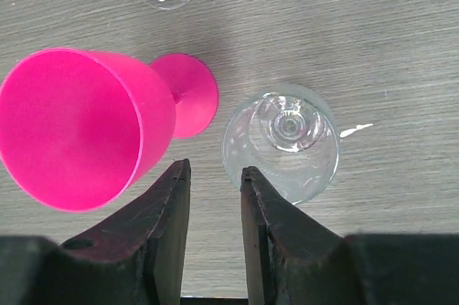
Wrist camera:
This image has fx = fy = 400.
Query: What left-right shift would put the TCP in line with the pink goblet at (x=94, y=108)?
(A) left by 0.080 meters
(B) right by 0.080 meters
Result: (A)
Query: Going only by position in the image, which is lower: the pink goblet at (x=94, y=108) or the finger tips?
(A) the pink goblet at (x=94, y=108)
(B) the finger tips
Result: (B)
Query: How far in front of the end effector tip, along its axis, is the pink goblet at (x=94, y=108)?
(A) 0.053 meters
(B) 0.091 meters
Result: (B)
